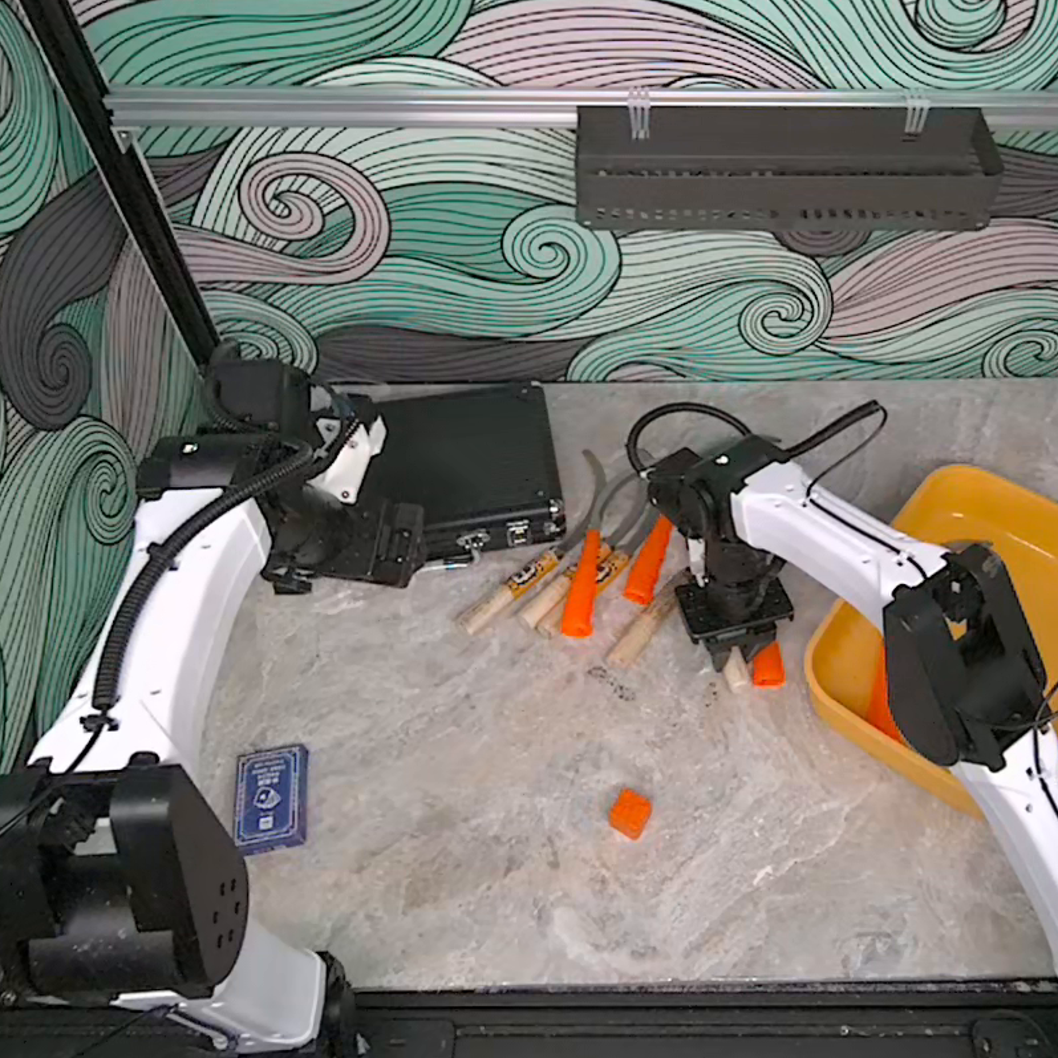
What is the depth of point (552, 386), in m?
1.259
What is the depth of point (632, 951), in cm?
81.0
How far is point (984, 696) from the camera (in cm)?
63.8
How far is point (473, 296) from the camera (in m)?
1.183
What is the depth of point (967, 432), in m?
1.196
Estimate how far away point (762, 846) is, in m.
0.870
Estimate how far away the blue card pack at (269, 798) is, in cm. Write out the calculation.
Edges: (269, 742), (269, 854)
Real size ≈ 10.0 cm
Size in pixels = 854 - 742 = 112 px
Focal length ≈ 960 px
Depth = focal length * real size / size in pixels = 960 * 10.0 / 112 = 85.7 cm
